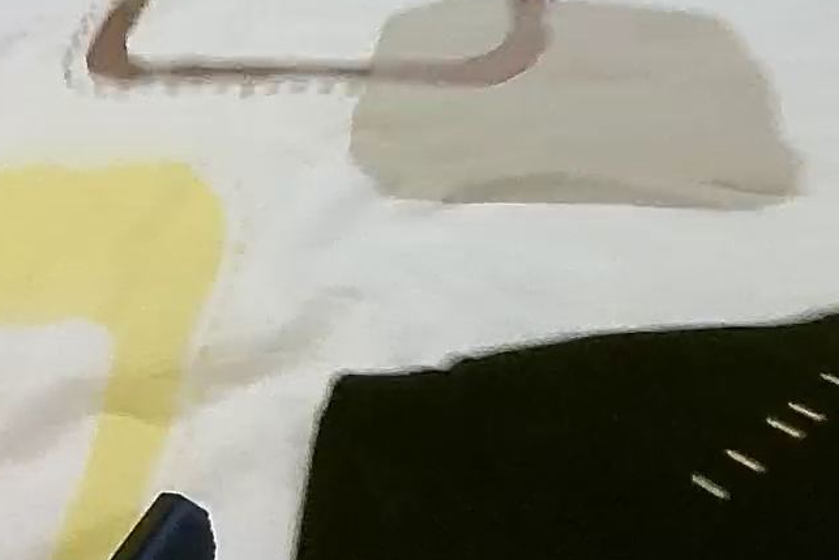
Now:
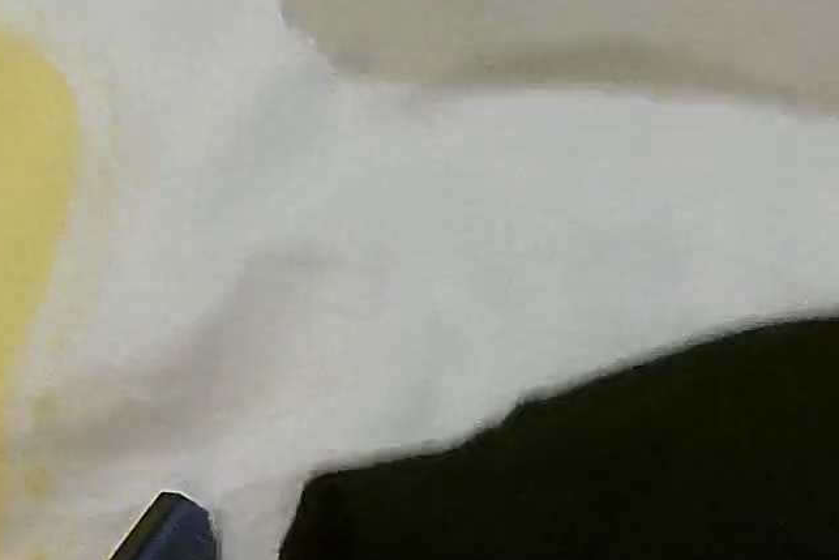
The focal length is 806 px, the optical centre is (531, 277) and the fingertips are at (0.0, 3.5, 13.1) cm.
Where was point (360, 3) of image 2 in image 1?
[401, 149]
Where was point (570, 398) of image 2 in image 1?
[484, 360]
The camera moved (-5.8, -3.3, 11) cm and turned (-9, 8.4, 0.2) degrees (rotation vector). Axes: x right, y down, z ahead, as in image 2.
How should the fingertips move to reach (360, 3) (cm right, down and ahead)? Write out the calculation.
Match in image 1: (401, 149)
Lens distortion: significant, but it mostly cancels in the depth
Corrected for the turn = (401, 149) rotated by (9, -8.4, -0.2) degrees = (267, 8)
Disparity in x = 267 - 360 = -93 px
Pixels from centre = 267 - 531 = -264 px
Depth = (focal length * move right - pixels from centre * move ahead) / disparity = (806 * (-5.8) - (-264) * 11) / (-93) = (-4674.8 - (-2904)) / (-93) = -1770.8 / (-93) = 19.0 cm
Right of the camera: about -4.3 cm
Down from the camera: about -6.8 cm
From the fingertips = (right, down, depth) - fingertips = (-4.3, -6.8, 19.0) - (0.0, 3.5, 13.1) = (-4.3, -10.3, 5.9) cm
Between the fingers? no
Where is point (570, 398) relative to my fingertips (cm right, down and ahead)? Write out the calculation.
Match in image 1: (484, 360)
Lens distortion: small
Corrected for the turn = (484, 360) rotated by (9, -8.4, -0.2) degrees = (364, 234)
Disparity in x = 364 - 570 = -206 px
Pixels from centre = 364 - 531 = -167 px
Depth = (focal length * move right - pixels from centre * move ahead) / disparity = (806 * (-5.8) - (-167) * 11) / (-206) = (-4674.8 - (-1837)) / (-206) = -2837.8 / (-206) = 13.8 cm
Right of the camera = (x - centre x) * depth / focal length = (570 - 531) * 13.8 / 806 = 0.7 cm
Down from the camera = (y - centre y) * depth / focal length = (398 - 277) * 13.8 / 806 = 2.1 cm
From the fingertips = (right, down, depth) - fingertips = (0.7, 2.1, 13.8) - (0.0, 3.5, 13.1) = (0.7, -1.4, 0.7) cm
Between the fingers? maybe
